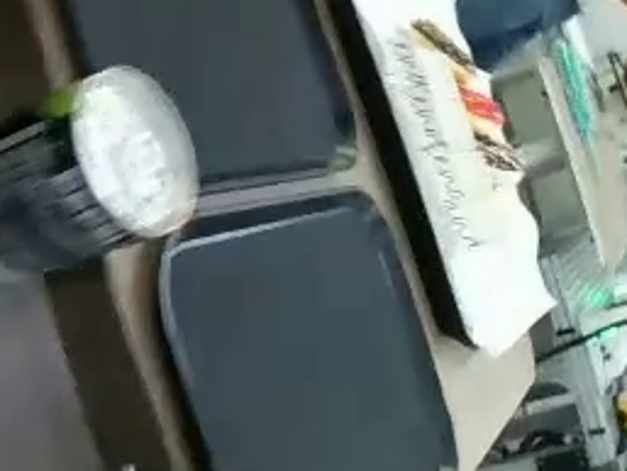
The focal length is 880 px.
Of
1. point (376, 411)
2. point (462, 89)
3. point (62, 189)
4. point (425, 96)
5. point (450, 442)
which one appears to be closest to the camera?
point (62, 189)

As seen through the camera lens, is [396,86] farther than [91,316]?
Yes

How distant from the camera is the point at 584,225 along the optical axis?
2409 mm

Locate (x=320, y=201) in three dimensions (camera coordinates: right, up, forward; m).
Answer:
(0.005, 0.025, 0.640)

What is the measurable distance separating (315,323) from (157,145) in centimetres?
32.9

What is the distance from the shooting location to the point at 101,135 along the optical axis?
0.242 m

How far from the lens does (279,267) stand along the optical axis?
55.9 centimetres

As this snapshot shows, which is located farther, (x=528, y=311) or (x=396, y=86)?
(x=528, y=311)

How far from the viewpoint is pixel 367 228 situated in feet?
2.329

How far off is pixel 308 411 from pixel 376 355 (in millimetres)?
122

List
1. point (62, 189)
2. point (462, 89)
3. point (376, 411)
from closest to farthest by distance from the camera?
point (62, 189) → point (376, 411) → point (462, 89)

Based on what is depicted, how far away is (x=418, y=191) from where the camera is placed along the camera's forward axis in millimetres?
789

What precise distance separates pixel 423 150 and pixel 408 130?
0.024 m

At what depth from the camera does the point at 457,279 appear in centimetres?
76.2

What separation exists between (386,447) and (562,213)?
1961 mm

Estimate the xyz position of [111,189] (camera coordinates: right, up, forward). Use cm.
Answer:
(-5.6, 1.3, 24.0)

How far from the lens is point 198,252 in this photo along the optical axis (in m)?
0.486

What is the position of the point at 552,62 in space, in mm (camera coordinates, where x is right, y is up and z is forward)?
(704, 507, 2509)

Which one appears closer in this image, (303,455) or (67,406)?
(67,406)

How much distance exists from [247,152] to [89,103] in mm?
329

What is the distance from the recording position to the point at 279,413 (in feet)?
1.669

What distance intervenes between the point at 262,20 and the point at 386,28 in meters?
0.182

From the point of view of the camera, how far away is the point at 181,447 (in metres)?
0.421
